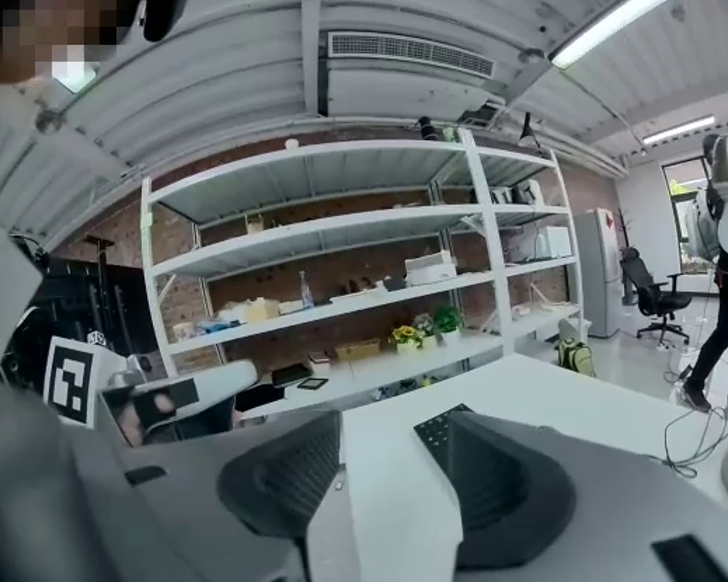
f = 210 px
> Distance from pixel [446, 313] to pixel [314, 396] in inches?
Approx. 33.9 in
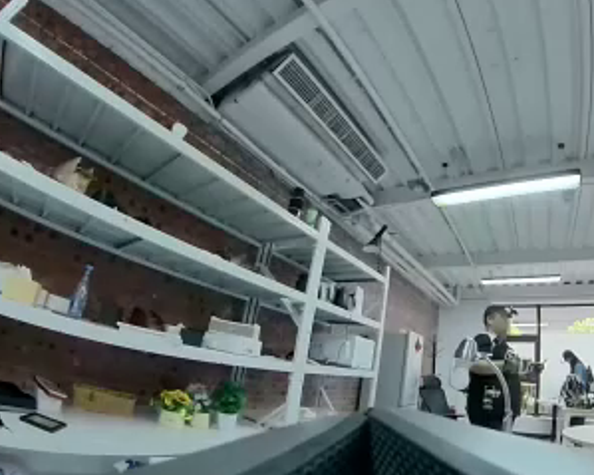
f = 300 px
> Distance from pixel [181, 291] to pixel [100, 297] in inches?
Approx. 18.8 in
